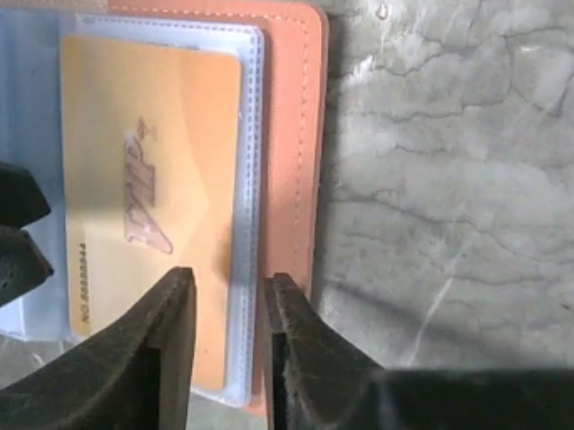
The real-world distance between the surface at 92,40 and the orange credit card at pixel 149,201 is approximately 0.042 metres.
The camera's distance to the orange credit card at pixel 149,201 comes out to 0.162 metres.
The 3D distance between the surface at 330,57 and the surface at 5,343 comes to 0.152 metres.
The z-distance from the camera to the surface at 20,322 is 0.191 metres.
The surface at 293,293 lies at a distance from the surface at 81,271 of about 0.079 metres.
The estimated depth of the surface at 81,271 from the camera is 0.181 metres.
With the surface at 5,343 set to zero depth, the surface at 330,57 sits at -0.077 metres.
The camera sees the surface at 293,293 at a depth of 0.129 metres.
